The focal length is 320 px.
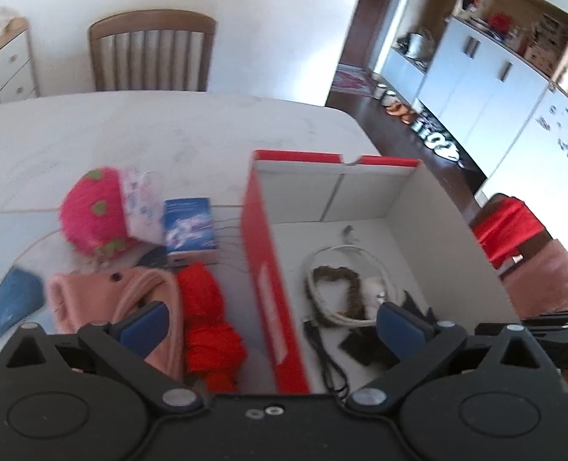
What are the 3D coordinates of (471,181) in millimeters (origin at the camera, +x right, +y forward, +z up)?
(1307, 1949, 342)

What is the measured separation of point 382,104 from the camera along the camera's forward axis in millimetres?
2434

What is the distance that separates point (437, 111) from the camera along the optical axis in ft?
7.049

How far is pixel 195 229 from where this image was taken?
320 millimetres

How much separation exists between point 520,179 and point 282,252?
6.058 ft

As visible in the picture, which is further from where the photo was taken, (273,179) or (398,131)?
(398,131)

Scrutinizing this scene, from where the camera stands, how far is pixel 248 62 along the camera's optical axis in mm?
1143

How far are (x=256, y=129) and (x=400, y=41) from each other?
2753 millimetres

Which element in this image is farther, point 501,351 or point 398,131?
point 398,131

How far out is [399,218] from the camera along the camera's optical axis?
15.69 inches

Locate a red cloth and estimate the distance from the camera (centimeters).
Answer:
[209,320], 25.6 centimeters

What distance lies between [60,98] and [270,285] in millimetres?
564

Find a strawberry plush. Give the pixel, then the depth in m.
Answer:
(92, 212), 0.257 m

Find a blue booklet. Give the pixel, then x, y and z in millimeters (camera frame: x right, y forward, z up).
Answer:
(192, 229), at (-93, 319, 1)

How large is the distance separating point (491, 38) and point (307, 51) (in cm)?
143.0

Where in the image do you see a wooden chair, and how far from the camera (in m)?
(153,48), 0.938 m

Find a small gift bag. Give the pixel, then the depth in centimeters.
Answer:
(144, 204), 29.4 centimeters

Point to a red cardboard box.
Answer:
[269, 264]

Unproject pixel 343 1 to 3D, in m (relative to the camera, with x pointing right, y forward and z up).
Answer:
(0.235, 0.995, 0.879)

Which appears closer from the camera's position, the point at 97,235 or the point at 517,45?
the point at 97,235

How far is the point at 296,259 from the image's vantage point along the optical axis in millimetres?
354

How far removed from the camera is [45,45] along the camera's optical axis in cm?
80.8

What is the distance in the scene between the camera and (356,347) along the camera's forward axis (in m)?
0.293
